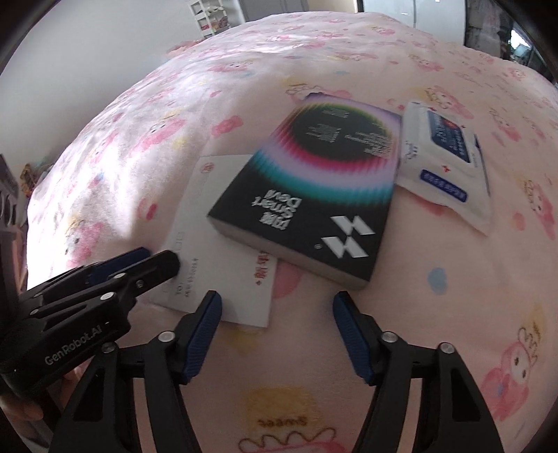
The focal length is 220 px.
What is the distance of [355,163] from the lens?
136 millimetres

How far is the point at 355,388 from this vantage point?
88 millimetres

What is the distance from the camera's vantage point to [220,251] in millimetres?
138

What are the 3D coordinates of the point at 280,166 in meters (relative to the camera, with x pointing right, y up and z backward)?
(0.003, 0.049, -0.140)

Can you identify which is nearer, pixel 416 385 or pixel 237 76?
pixel 416 385

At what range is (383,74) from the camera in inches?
8.97

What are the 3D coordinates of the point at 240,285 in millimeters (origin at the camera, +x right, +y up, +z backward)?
(-21, -28, -126)

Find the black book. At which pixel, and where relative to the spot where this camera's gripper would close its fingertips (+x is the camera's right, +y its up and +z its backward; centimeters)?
[310,195], offset (2.0, 6.2, 0.4)

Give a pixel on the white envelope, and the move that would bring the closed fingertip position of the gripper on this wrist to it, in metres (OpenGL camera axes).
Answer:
[216, 244], offset (-0.041, 0.032, -0.011)

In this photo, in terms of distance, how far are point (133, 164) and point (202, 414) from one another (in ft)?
0.803

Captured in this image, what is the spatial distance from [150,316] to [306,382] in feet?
0.340

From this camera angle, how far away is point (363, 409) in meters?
0.080

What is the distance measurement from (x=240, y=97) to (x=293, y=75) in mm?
99

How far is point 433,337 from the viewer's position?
0.089 m

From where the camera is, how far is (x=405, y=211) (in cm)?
12.9

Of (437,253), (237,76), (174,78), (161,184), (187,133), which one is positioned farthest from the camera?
(174,78)

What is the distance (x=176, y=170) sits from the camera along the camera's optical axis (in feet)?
0.571

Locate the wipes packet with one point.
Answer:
(443, 164)
